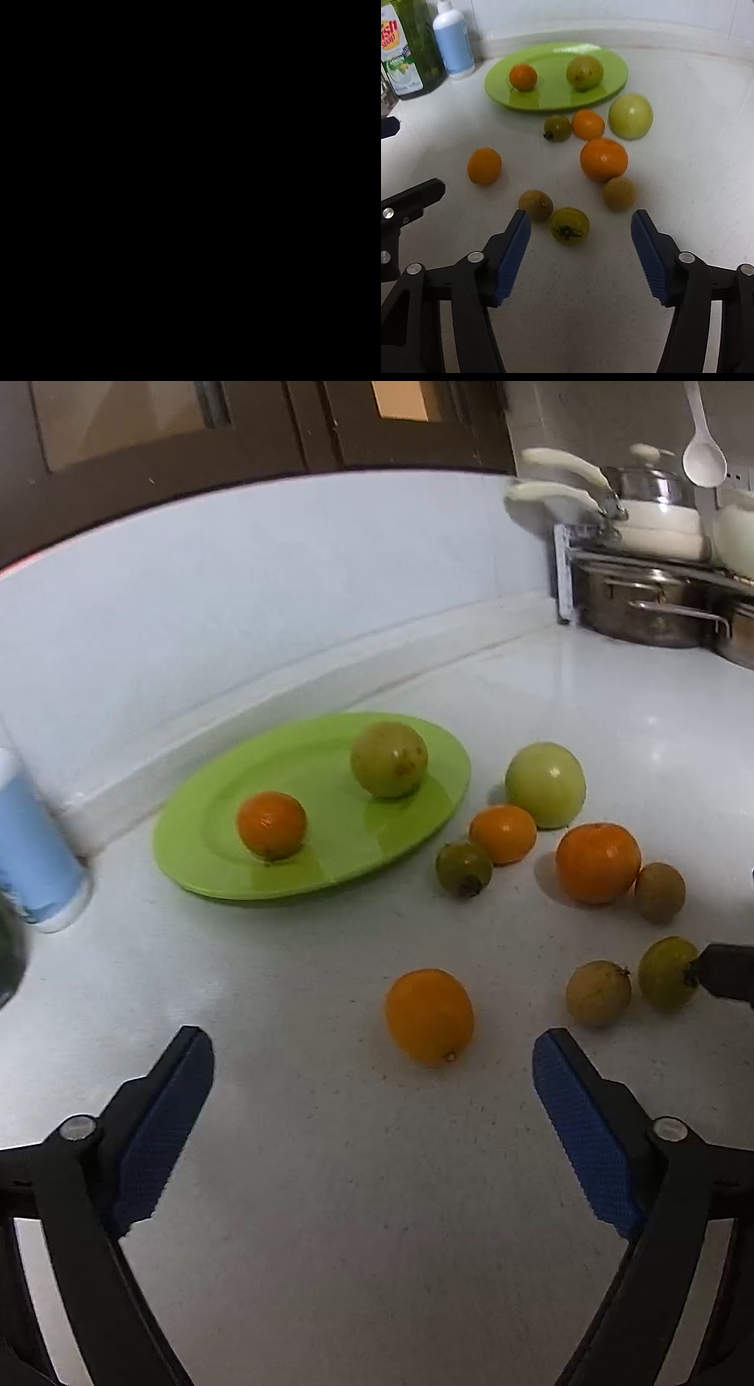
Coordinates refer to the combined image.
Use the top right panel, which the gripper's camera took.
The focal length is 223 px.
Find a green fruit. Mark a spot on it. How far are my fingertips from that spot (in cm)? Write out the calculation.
Where the fingertips would meet: at (582, 215), depth ≈ 12.9 cm
Green fruit: at (570, 224), depth ≈ 15.2 cm
Ahead = object depth - fingertip depth = 15.2 - 12.9 = 2.3 cm
Right of the fingertips ≈ -0.9 cm
Down from the fingertips ≈ 1.4 cm
Total distance = √(ahead² + right² + down²) = √(2.3² + (-0.9)² + 1.4²) = 2.8 cm
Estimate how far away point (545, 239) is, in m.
0.171
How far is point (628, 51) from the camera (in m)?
0.418
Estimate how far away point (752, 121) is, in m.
0.270
